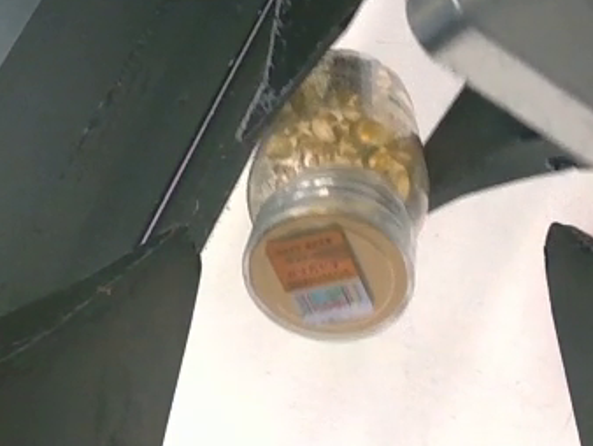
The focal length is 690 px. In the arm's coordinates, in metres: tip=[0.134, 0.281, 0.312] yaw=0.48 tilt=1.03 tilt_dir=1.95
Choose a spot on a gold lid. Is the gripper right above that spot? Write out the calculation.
Gold lid: at (327, 274)
Spot straight below the gripper: (367, 246)
Gap right in the picture ≈ -0.009 m
Gap up in the picture ≈ -0.007 m
Picture right, in the arm's axes = (cos(yaw), sin(yaw)) = (cos(0.48), sin(0.48)) = (0.887, 0.462)
Picture up, in the arm's axes = (-sin(yaw), cos(yaw)) = (-0.462, 0.887)
Move = gap right × picture right + gap up × picture up = -0.009 × (0.887, 0.462) + (-0.007) × (-0.462, 0.887) = (-0.005, -0.010) m
Target = tip + move = (0.134, 0.281) + (-0.005, -0.010) = (0.129, 0.271) m
Length of the move = √((-0.005)² + (-0.010)²) = 0.011 m
Lined up (within 0.02 m)? 0.011 < 0.02, so yes
